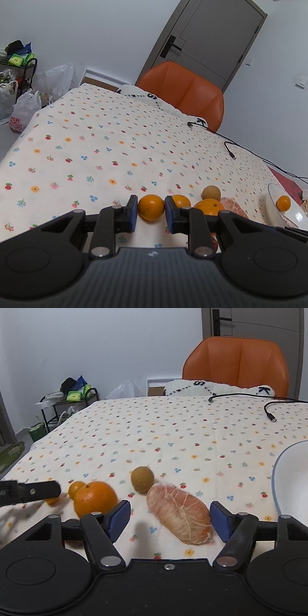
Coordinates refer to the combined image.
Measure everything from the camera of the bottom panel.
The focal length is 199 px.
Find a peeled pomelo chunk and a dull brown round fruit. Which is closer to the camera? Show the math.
Peeled pomelo chunk: pixel (179, 512), depth ≈ 16.2 cm
Dull brown round fruit: pixel (141, 478), depth ≈ 20.0 cm
Compare the depths: 16.2 < 20.0
Closer: peeled pomelo chunk
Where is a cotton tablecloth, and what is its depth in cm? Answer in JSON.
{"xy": [190, 430], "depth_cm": 31.8}
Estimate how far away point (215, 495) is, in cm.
19.5
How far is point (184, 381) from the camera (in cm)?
81.5
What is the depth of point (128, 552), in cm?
14.8
